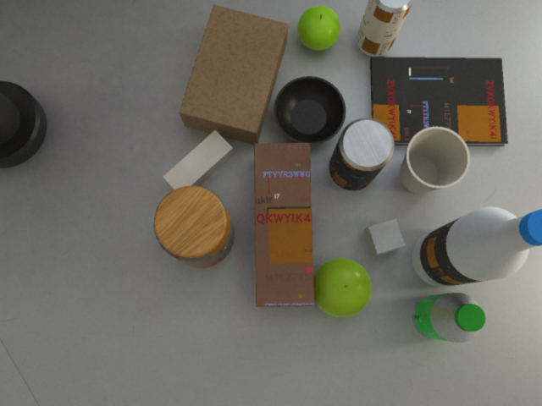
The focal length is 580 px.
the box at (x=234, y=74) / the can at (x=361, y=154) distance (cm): 21.0
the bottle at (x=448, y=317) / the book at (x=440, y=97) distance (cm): 32.5
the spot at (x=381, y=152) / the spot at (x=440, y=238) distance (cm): 12.2
